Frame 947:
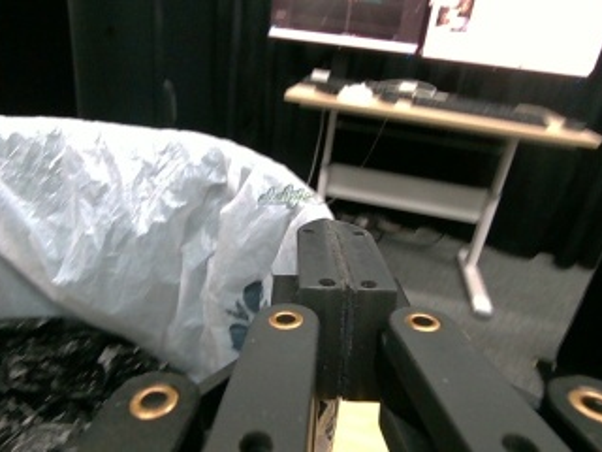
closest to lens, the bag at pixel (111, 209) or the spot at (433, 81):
The bag at pixel (111, 209)
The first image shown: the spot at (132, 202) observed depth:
0.22 m
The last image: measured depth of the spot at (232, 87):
2.00 m
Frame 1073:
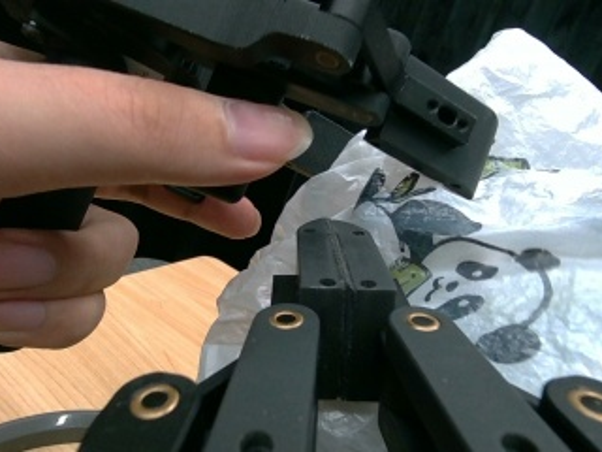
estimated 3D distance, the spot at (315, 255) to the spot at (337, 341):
0.03 m
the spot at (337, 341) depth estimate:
0.10 m
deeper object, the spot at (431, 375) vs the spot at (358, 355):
The spot at (358, 355)
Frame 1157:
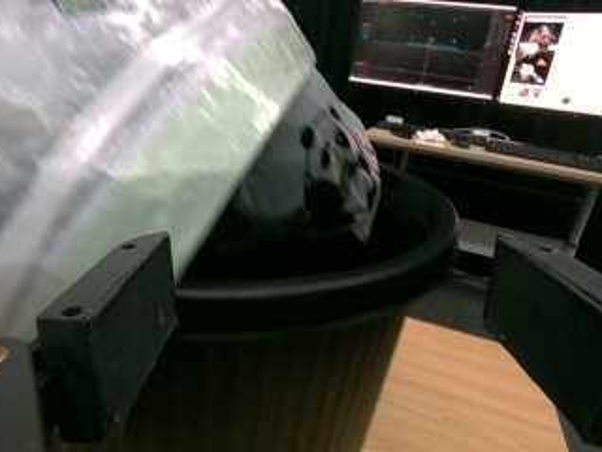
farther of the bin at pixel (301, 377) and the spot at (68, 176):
The bin at pixel (301, 377)
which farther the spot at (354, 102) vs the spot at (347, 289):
The spot at (354, 102)
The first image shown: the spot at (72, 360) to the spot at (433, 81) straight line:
1.82 m
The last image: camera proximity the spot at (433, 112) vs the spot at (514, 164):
The spot at (514, 164)
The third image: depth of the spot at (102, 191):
0.12 m
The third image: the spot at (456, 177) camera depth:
1.87 m
